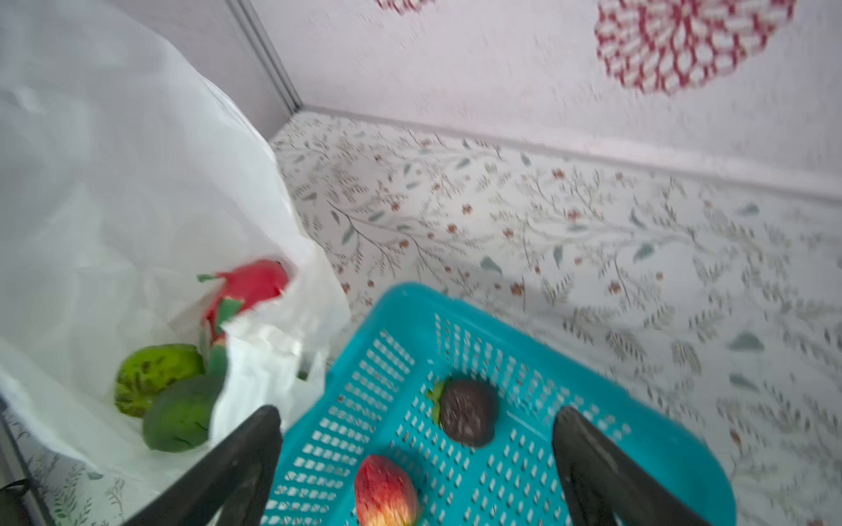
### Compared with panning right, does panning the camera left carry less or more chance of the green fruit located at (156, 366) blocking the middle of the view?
more

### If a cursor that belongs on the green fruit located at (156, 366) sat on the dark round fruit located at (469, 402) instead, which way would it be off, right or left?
right

